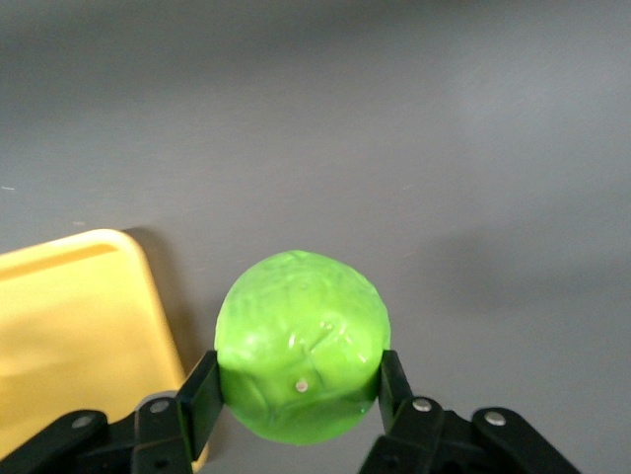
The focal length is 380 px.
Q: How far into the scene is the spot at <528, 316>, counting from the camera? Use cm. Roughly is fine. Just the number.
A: 36
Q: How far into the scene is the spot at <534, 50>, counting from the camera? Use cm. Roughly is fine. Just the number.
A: 33
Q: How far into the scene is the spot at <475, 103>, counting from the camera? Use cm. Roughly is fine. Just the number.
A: 34
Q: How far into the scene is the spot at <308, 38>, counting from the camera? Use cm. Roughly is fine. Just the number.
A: 34
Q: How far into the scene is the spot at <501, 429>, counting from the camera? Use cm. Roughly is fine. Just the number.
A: 10
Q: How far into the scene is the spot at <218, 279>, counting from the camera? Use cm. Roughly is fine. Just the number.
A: 38
